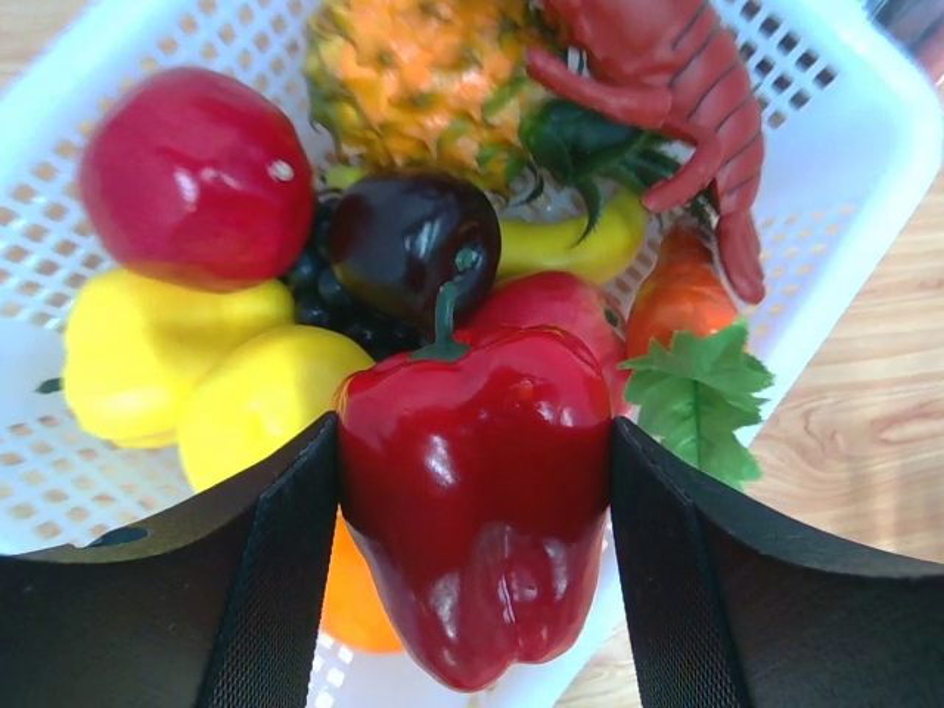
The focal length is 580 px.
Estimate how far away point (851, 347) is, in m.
0.324
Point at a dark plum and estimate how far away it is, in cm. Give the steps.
Location: (413, 244)
Endpoints: (343, 194), (488, 290)
Size in pixels = sqrt((488 - 343)^2 + (290 - 194)^2) = 174 px
Physical size: about 6.4 cm
Depth = focal length * physical size / size in pixels = 580 * 6.4 / 174 = 21.3 cm
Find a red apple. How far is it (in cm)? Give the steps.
Location: (192, 177)
Endpoints: (176, 279), (222, 75)
Size in pixels = sqrt((222 - 176)^2 + (279 - 75)^2) = 209 px
Physical size: about 7.0 cm
Depth = focal length * physical size / size in pixels = 580 * 7.0 / 209 = 19.4 cm
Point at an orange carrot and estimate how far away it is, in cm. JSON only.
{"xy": [679, 295], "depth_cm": 21.2}
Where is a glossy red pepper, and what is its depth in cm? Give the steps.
Location: (480, 487)
Endpoints: (342, 487), (608, 487)
Size in pixels = 608 - 342 = 266 px
Physical size: about 6.3 cm
Depth = focal length * physical size / size in pixels = 580 * 6.3 / 266 = 13.7 cm
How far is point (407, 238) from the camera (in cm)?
19.7
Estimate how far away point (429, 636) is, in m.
0.133
